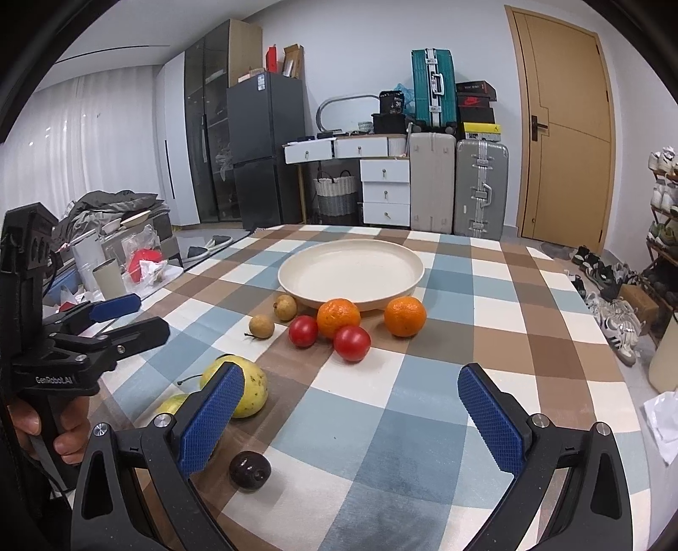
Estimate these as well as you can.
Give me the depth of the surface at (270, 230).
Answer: Around 2.1 feet.
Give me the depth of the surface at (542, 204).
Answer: Around 5.8 feet.
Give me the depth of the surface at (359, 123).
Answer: Around 6.2 feet.
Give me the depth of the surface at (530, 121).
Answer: Around 4.8 feet.
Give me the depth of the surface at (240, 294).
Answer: Around 1.2 feet.
